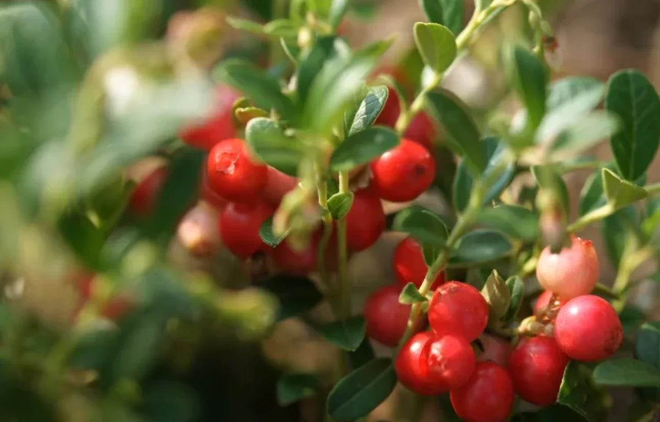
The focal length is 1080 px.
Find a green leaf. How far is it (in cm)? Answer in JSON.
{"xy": [528, 83], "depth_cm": 13.3}
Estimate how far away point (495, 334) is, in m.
0.15
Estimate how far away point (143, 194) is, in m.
0.15
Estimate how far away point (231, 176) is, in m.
0.14
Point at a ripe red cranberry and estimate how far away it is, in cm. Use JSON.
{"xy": [588, 329], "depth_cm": 13.6}
